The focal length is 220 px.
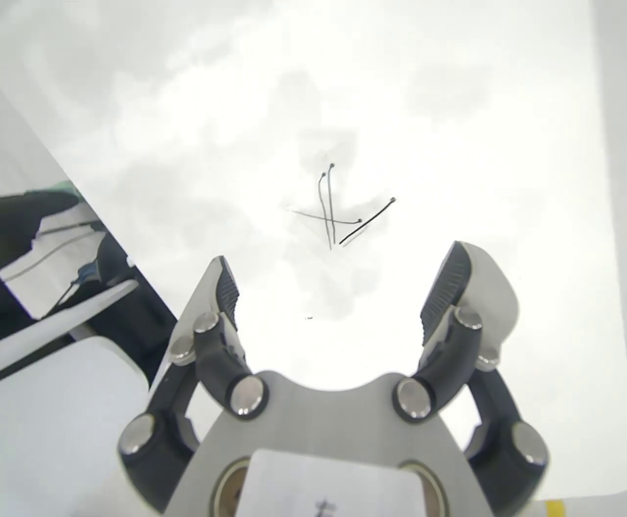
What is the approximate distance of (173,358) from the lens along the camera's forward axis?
0.07 meters

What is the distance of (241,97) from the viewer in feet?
0.80

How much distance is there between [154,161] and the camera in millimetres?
275

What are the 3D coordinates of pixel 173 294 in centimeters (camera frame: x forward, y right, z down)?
(33.8, -24.6, 8.2)

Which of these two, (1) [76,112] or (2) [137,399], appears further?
(2) [137,399]

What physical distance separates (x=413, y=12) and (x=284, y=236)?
0.27m

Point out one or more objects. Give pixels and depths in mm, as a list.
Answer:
- brushed silver plate (333, 406): 56 mm
- white label (333, 485): 42 mm

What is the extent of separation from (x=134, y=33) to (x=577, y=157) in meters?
0.49

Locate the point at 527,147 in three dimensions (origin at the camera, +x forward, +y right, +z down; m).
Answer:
(0.230, 0.205, -0.100)

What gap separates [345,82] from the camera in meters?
0.23

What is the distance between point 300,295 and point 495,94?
324 mm

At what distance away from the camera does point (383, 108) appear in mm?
235

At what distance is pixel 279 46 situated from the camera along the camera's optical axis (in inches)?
8.94

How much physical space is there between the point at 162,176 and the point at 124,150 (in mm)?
52

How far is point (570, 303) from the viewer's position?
273mm

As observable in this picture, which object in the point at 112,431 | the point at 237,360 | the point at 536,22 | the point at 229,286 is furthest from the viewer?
the point at 112,431

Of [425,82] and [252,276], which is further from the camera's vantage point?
[252,276]

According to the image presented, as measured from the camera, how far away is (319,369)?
0.35 m
